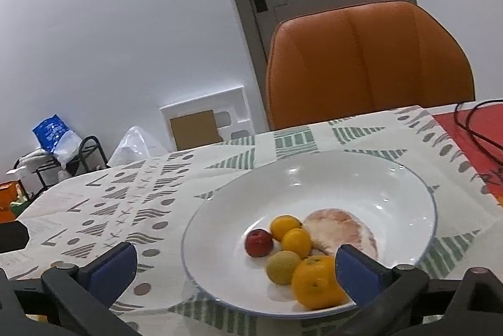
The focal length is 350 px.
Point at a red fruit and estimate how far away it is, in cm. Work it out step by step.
Pixel: (259, 242)
Endpoints: (244, 243), (273, 243)
Apparent span = 273 - 244 = 29 px
Real span: about 2.5 cm
Depth = focal length * real span / apparent span = 350 * 2.5 / 29 = 30.2 cm
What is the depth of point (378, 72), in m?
0.713
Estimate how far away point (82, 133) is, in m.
1.972
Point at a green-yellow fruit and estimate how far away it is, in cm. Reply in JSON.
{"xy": [283, 266], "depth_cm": 24.5}
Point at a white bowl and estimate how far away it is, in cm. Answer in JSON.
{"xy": [317, 174], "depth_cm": 34.1}
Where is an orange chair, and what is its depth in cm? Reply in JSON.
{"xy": [368, 63], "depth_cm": 71.7}
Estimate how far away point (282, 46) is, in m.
0.700
